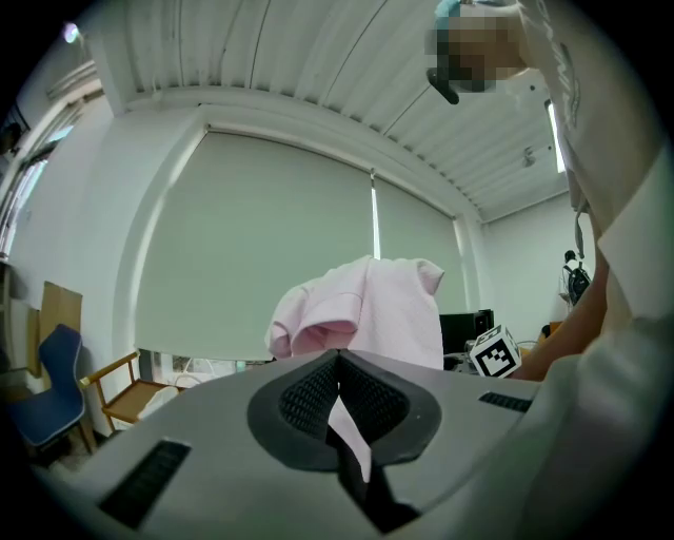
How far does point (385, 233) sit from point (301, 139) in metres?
1.252

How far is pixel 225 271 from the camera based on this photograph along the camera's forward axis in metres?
0.900

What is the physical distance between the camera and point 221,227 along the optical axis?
929mm

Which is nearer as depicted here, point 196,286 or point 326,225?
point 196,286

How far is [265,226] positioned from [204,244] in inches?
17.17

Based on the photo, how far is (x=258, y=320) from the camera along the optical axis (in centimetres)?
93.4

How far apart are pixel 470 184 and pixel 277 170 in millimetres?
2829

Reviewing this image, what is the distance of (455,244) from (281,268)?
2.615 metres

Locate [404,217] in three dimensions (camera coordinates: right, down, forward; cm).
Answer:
(80.2, -62.9, 172.7)

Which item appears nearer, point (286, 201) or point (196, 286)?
point (196, 286)

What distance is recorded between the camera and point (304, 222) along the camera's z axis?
1202mm

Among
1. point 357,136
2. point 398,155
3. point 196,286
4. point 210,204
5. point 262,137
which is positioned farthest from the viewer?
point 398,155

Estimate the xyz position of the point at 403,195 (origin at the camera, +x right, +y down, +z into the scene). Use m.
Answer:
(0.859, -0.966, 1.825)

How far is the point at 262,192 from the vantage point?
109.8 cm

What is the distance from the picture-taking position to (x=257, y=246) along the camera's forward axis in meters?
1.018

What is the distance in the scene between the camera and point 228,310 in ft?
2.831

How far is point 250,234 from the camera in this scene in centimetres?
100.8

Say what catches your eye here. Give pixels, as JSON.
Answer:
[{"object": "garment", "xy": [363, 312]}]
